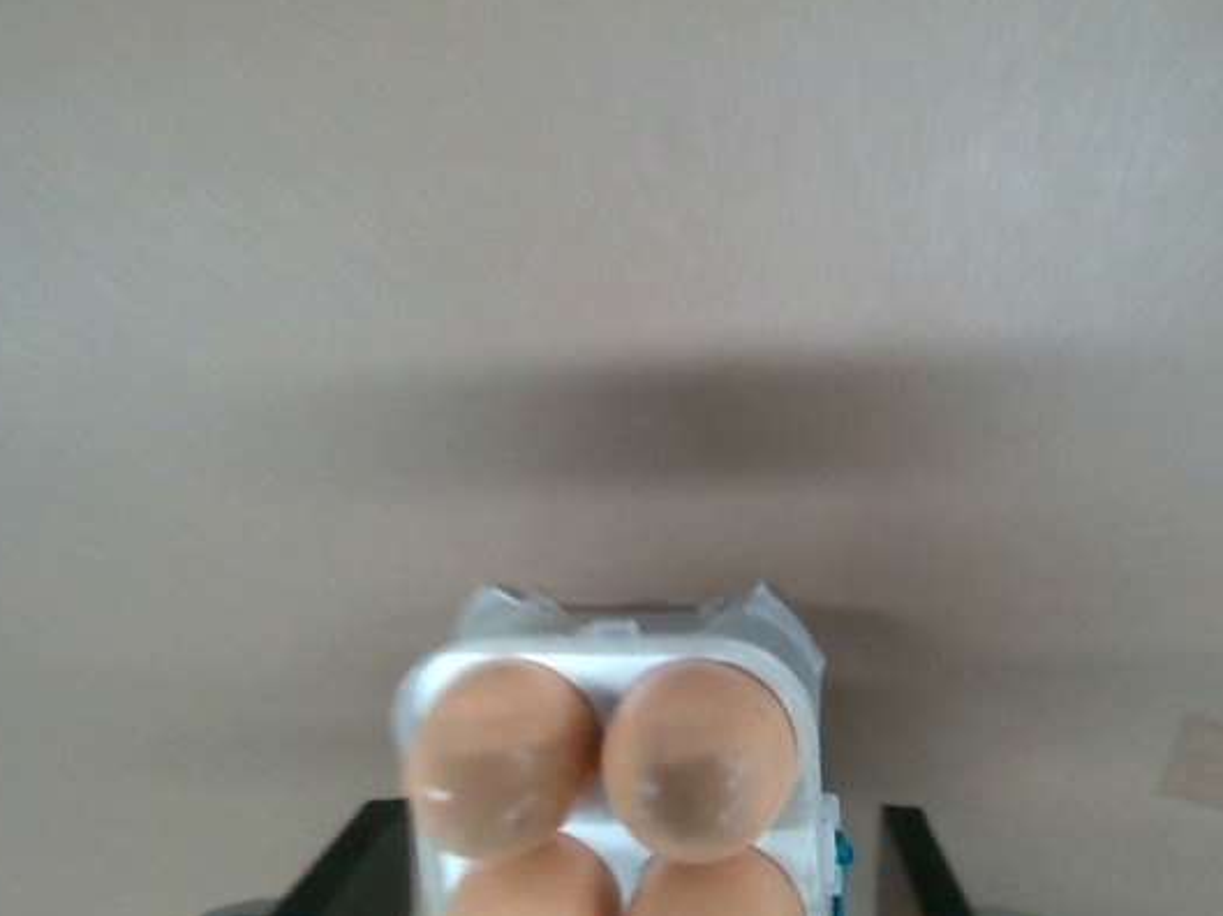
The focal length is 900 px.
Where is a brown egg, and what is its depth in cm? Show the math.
Position in the image: (701, 748)
Edges: (629, 830), (770, 690)
Size in the image = sqrt((770 - 629)**2 + (830 - 690)**2) = 199 px
Actual size ~ 4.1 cm
Distance = focal length * actual size / size in the image = 900 * 4.1 / 199 = 18.5 cm
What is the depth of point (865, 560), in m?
0.219
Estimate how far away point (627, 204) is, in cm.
21.0
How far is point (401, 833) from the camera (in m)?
0.146
